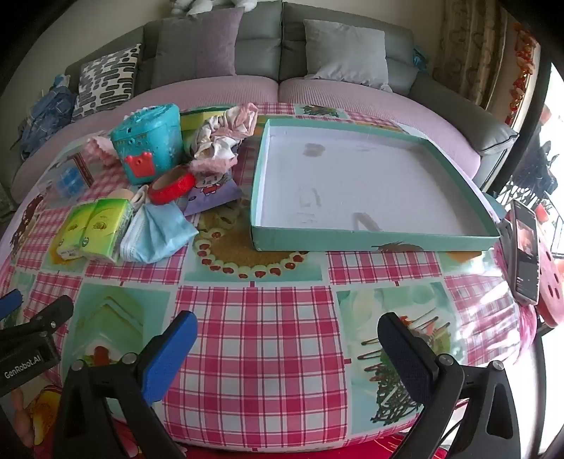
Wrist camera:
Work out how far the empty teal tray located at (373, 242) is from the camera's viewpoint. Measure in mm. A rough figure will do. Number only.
170
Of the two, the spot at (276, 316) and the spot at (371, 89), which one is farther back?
spot at (371, 89)
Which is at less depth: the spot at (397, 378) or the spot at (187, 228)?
spot at (397, 378)
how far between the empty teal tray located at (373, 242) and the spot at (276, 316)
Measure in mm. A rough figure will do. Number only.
98
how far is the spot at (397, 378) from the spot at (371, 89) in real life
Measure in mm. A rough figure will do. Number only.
964
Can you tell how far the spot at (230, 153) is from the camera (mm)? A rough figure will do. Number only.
205
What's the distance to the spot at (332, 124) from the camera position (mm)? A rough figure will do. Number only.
295
